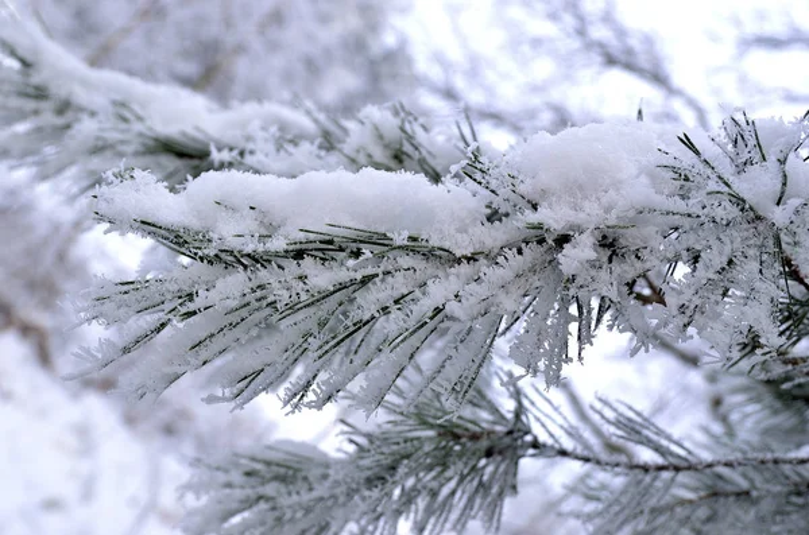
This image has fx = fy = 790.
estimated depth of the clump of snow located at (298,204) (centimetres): 29
